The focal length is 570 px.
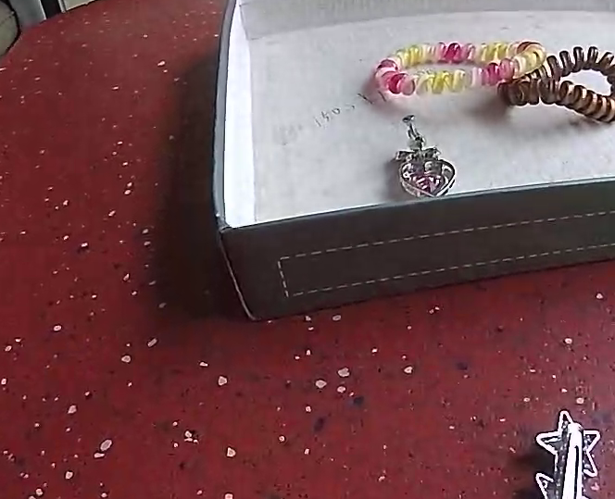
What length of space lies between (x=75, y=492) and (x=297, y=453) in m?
0.063

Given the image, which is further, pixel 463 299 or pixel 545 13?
pixel 545 13

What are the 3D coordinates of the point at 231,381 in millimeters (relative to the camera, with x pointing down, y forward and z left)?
(35, 150, 21)

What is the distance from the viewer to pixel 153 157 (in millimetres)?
239

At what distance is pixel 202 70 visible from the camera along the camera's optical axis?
295 millimetres

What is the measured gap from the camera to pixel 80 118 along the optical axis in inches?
11.32

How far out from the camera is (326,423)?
5.38 inches

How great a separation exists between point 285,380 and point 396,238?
1.85 inches

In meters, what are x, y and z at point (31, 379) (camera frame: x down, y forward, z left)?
(0.037, 0.165, 0.089)

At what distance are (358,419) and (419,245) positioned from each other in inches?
1.85

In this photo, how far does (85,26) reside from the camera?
1.360ft

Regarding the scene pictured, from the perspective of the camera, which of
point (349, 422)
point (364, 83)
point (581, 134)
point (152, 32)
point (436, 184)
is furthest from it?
point (152, 32)

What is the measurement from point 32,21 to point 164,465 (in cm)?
111.8

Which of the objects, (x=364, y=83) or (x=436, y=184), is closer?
(x=436, y=184)

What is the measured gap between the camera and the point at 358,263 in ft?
0.489

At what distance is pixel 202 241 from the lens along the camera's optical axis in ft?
0.635

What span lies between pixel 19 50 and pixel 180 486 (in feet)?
1.367

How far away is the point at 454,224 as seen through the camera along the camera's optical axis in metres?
0.142

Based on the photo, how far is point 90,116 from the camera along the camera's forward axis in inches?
11.25

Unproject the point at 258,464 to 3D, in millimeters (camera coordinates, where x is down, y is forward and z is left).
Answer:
(51, 132, 13)

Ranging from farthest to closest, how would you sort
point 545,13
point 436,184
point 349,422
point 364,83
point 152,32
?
point 152,32, point 545,13, point 364,83, point 436,184, point 349,422

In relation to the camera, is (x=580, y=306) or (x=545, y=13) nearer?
(x=580, y=306)

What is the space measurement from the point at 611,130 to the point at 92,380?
0.208 meters
